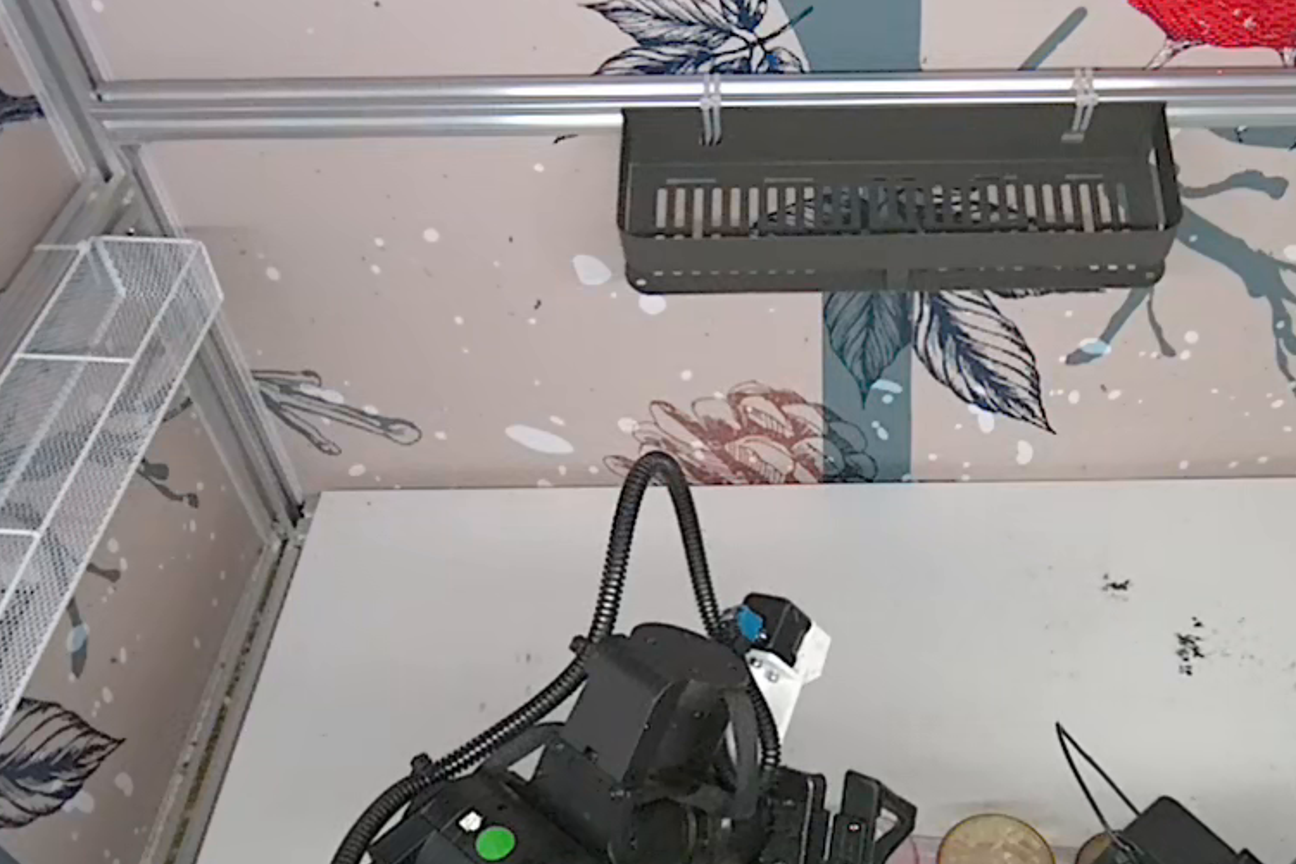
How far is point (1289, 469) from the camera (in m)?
1.253
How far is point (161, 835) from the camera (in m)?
1.052
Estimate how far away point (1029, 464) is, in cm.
124.8
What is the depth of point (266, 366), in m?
1.150
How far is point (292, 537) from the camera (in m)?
1.247
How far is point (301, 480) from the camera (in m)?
1.251
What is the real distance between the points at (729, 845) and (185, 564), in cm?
75.6
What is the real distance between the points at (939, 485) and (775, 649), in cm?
64.7
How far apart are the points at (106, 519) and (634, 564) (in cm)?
45.0
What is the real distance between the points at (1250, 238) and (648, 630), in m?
0.740
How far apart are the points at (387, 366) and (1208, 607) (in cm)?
78.3
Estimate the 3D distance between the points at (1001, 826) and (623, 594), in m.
0.437
